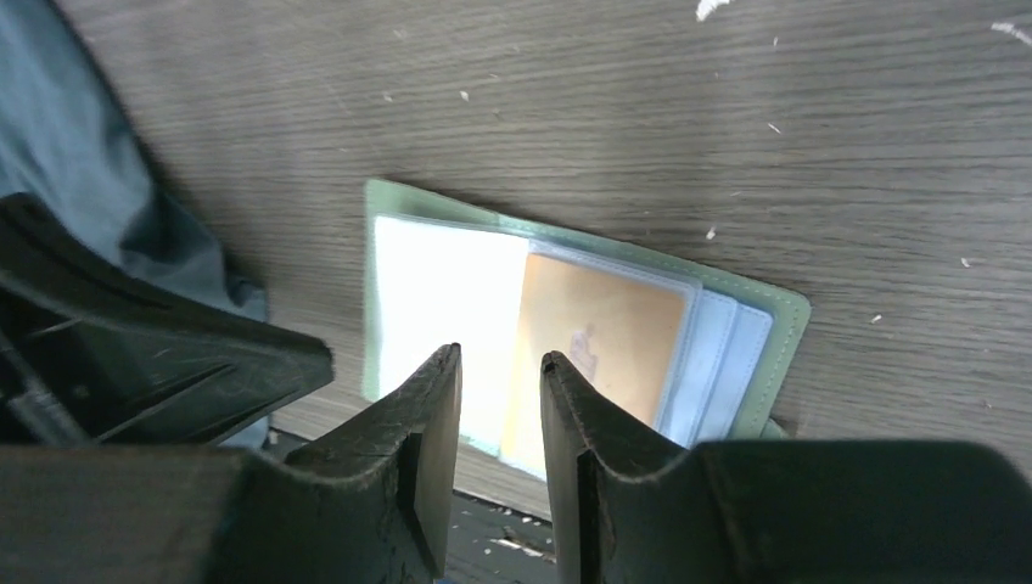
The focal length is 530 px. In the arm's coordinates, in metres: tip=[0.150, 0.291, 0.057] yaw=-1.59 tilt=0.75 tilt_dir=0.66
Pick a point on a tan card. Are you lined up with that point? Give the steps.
Tan card: at (596, 315)
Spot straight below the gripper: (555, 321)
Offset right in the image ~ 0.015 m
Offset up in the image ~ 0.004 m
Image right, in the arm's axes = (cos(yaw), sin(yaw)) = (cos(-1.59), sin(-1.59)) = (-0.019, -1.000)
Image up, in the arm's axes = (-sin(yaw), cos(yaw)) = (1.000, -0.019)
Move = offset right * image right + offset up * image up = 0.015 * (-0.019, -1.000) + 0.004 * (1.000, -0.019) = (0.004, -0.015) m
New position = tip + move = (0.150, 0.291) + (0.004, -0.015) = (0.154, 0.276) m
Length of the move = sqrt(0.004**2 + (-0.015)**2) = 0.016 m
Lined up (within 0.02 m)? 0.016 < 0.02, so yes
